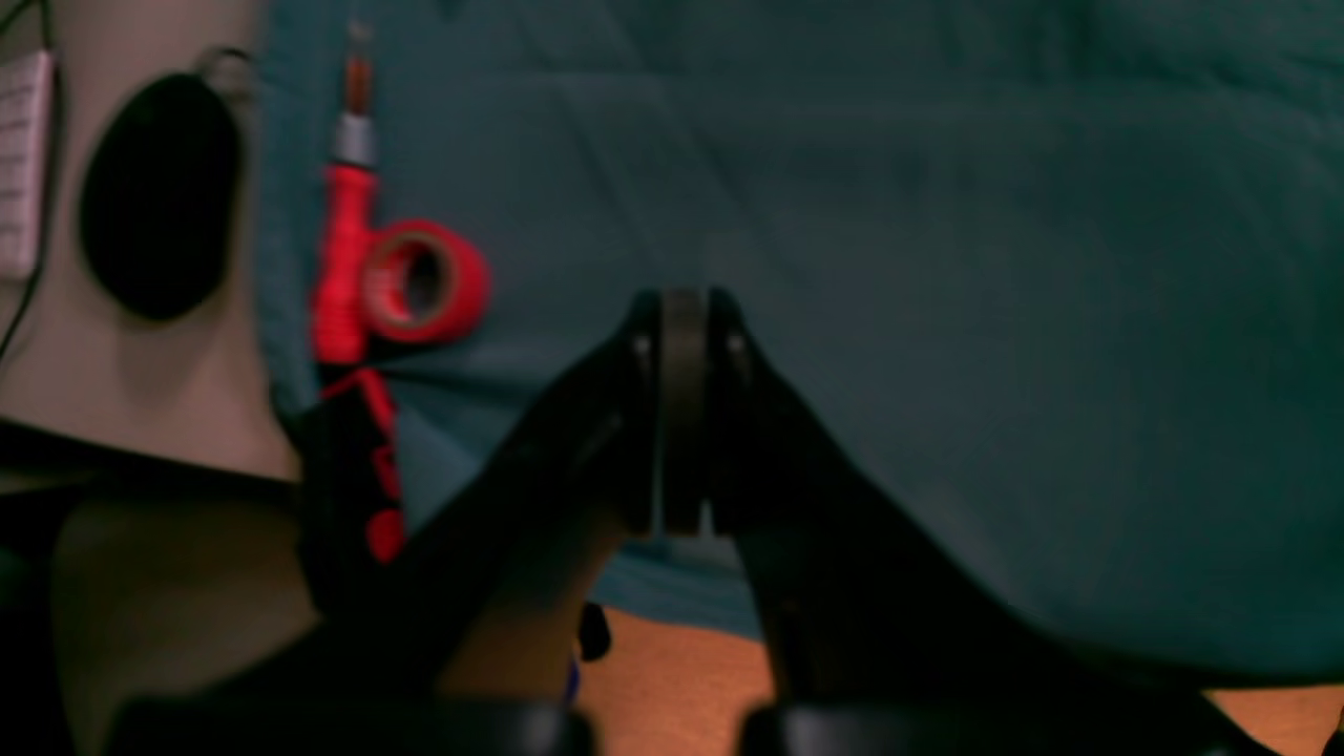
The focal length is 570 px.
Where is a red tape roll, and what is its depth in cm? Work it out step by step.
Location: (413, 316)
Opposite edges: (363, 281), (488, 281)
Apparent size = 488 - 363 = 125 px
Actual size: about 4.9 cm
Depth = focal length * actual size / apparent size = 570 * 4.9 / 125 = 22.3 cm
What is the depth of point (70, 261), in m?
0.294
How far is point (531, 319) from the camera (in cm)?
22.1
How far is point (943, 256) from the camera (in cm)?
18.3
